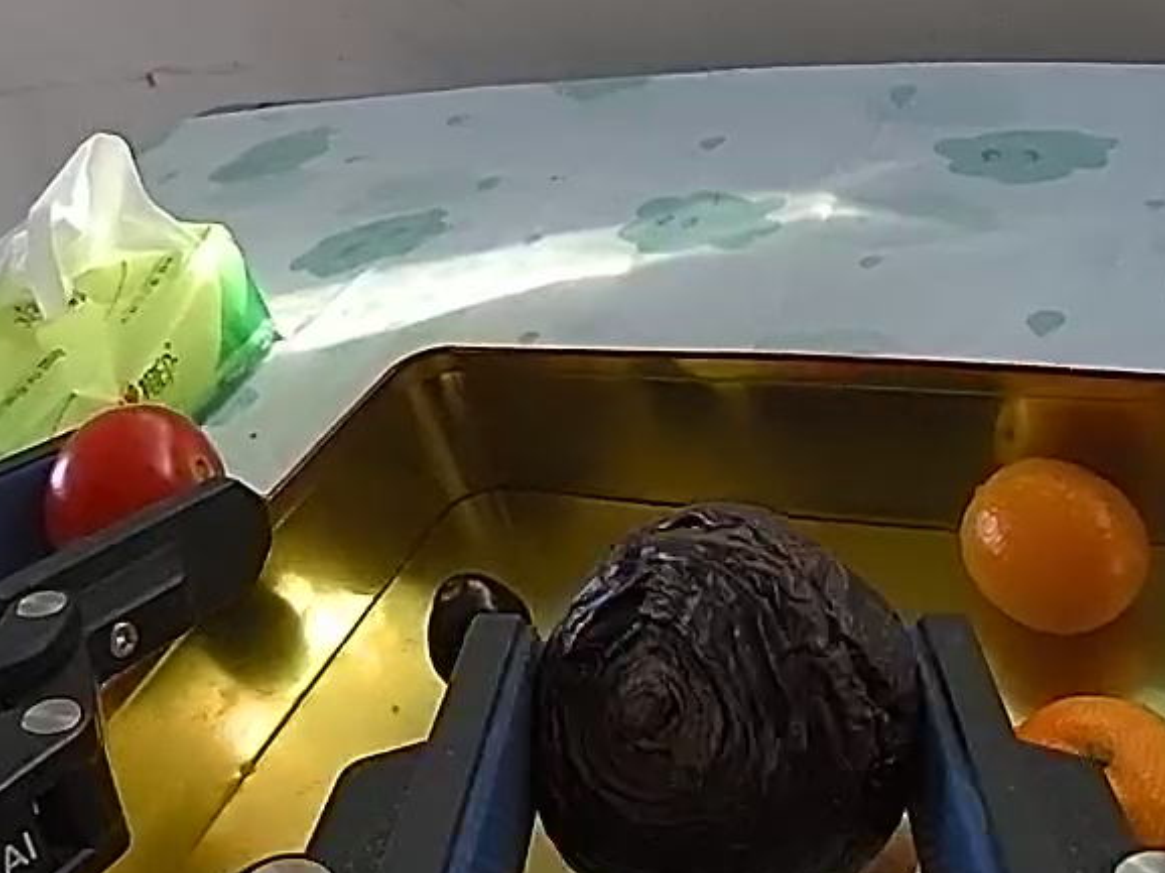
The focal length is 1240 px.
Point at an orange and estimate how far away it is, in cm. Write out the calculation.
Position in the image: (1053, 543)
Opposite edges: (1018, 620), (1091, 474)
Size in pixels = sqrt((1091 - 1018)^2 + (620 - 474)^2) = 163 px
Physical size: about 3.4 cm
Depth = focal length * physical size / size in pixels = 1240 * 3.4 / 163 = 25.9 cm
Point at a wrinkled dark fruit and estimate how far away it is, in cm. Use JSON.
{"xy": [728, 706], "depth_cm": 10.3}
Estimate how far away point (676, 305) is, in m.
0.411
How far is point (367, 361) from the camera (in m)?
0.422
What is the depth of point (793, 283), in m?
0.408
